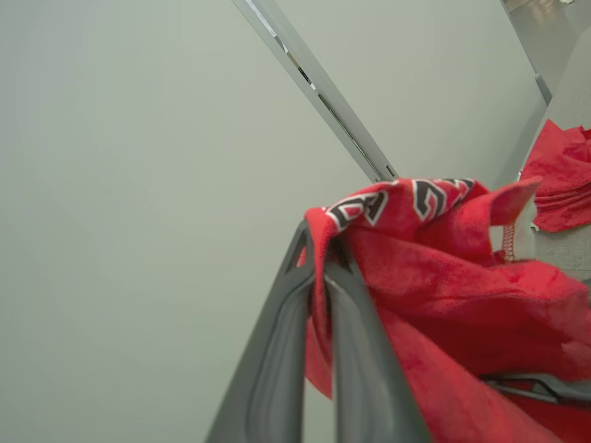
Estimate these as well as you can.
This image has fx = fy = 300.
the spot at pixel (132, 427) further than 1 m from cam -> no
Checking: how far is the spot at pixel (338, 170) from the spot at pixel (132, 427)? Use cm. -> That's roughly 57.9 cm.
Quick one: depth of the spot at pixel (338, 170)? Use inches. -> About 26.2 in from the camera.
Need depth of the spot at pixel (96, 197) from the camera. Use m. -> Approximately 0.422 m.
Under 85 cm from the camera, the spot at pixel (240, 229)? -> yes
